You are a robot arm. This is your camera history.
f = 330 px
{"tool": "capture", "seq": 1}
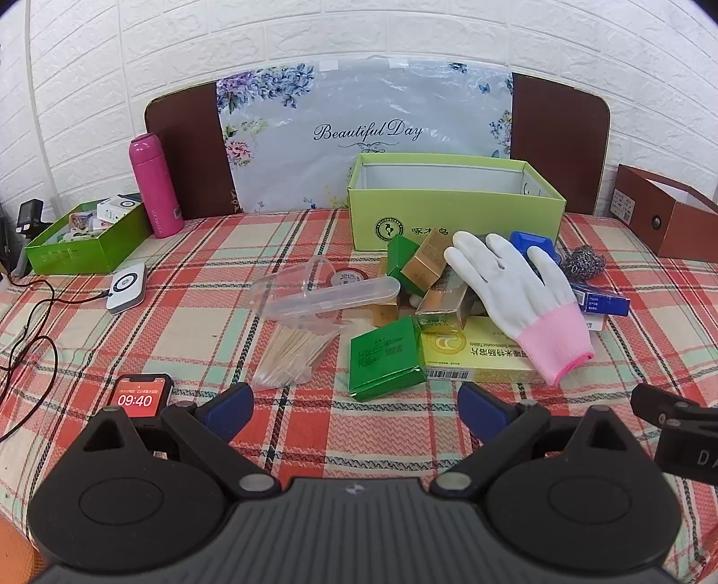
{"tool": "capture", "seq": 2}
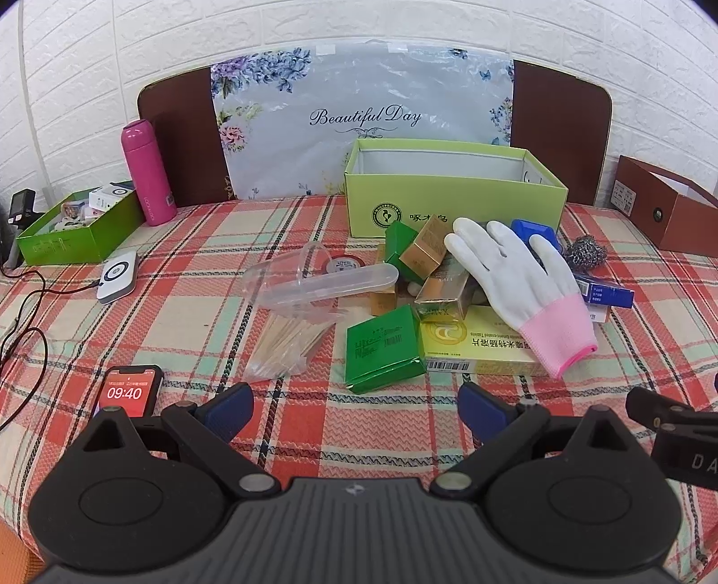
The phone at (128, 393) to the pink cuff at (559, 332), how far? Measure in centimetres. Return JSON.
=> {"answer_cm": 37.9}
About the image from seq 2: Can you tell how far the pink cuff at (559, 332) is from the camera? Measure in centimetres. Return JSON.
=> {"answer_cm": 23.7}
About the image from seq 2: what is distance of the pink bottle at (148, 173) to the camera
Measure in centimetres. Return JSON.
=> {"answer_cm": 46.5}
